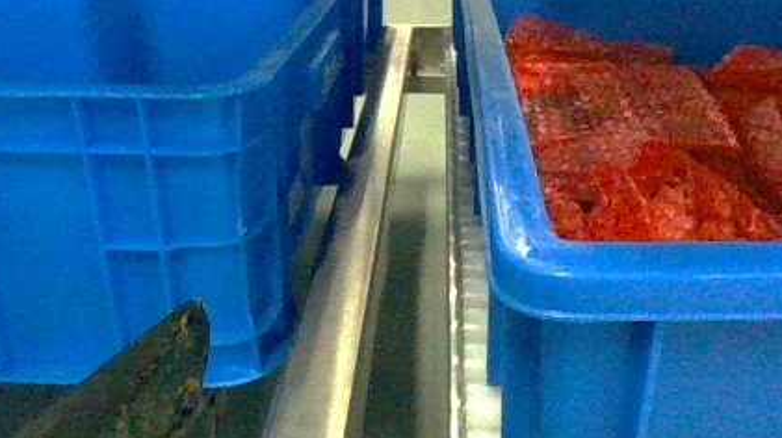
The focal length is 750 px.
Question: What's the vertical misalignment between the gripper heading and the metal divider rail located at column 333, row 386, seen in the wrist cam (cm)? No need to be exact.
Answer: down: 21

Question: What lateral correction lines the TCP up with the metal divider rail located at column 333, row 386 (cm)? No need to be exact.
Answer: left: 6

Question: How far does the hand have to reach forward to get level with the box located at column 71, row 164 (cm)? No need to be exact. Digits only.
Answer: 21

Question: hmm, the box located at column 71, row 164... left of my hand or right?
Answer: left

Question: Along the approach direction, how far is the metal divider rail located at column 333, row 386 past the fingertips (cm)? No need to be exact. Digits only.
Answer: 18

